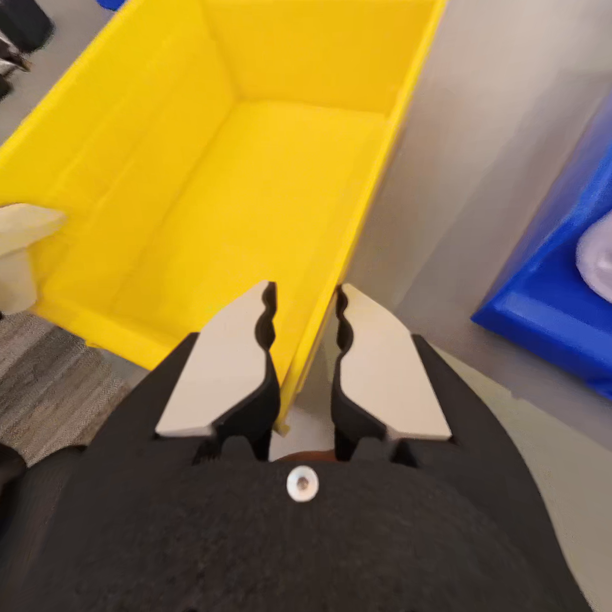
<question>The surface at <17, 528> and the surface at <600, 10>: distance? Use a full sentence.</question>
<answer>The surface at <17, 528> and the surface at <600, 10> are 63.1 centimetres apart.</answer>
<question>The surface at <573, 132> and the surface at <129, 30>: distance? Use a full sentence.</question>
<answer>The surface at <573, 132> and the surface at <129, 30> are 35.1 centimetres apart.</answer>
<question>The surface at <239, 89> and the surface at <478, 404>: distance? Use a full sentence.</question>
<answer>The surface at <239, 89> and the surface at <478, 404> are 34.6 centimetres apart.</answer>
<question>Of the surface at <573, 132> and the surface at <600, 10>, which is a longer way from the camera? Use a full sentence.</question>
<answer>Between the surface at <573, 132> and the surface at <600, 10>, the object deeper in the scene is the surface at <600, 10>.</answer>
<question>I want to know how far the surface at <396, 589> is from the camera. Use a full sentence.</question>
<answer>Relative to the camera, the surface at <396, 589> sits at a depth of 3.8 centimetres.</answer>
<question>What depth would a depth sensor at the camera report for the surface at <17, 528>? Use a full sentence.</question>
<answer>Along the camera's viewing axis, the surface at <17, 528> is 16.2 centimetres out.</answer>
